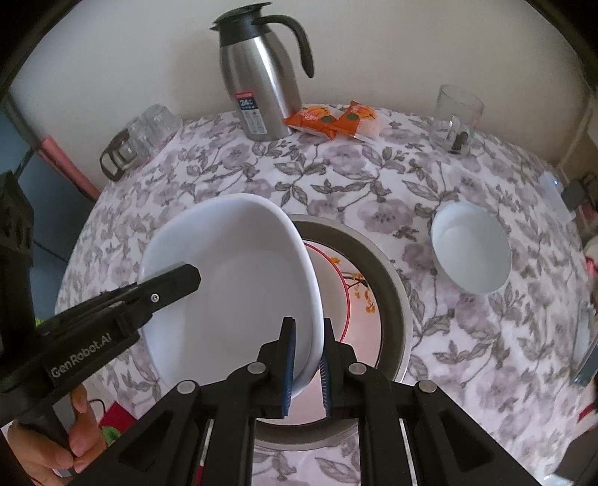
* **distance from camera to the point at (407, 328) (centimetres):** 17.8
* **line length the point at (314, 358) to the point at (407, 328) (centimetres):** 12.5
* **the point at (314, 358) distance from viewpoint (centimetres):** 9.0
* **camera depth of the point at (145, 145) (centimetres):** 43.1
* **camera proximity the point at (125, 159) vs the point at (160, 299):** point at (160, 299)
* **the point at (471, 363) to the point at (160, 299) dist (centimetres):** 31.0
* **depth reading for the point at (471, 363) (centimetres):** 19.8
